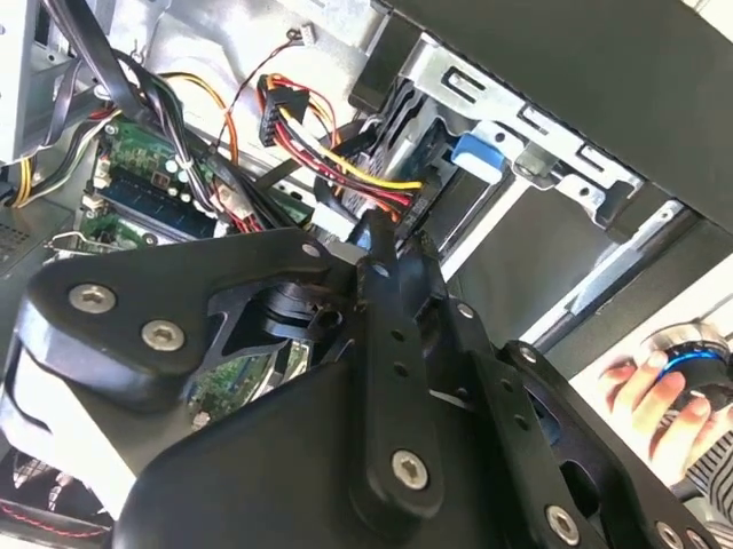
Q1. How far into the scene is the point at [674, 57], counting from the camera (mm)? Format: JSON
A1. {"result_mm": 112}

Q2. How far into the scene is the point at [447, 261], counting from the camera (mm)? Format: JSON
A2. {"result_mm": 174}

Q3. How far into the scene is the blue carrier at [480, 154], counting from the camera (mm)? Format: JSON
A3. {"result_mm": 142}

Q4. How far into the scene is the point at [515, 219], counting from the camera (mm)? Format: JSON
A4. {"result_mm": 266}

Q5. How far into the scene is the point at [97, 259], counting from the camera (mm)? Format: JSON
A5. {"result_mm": 77}

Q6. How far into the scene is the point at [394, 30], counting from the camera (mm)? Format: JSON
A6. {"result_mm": 115}

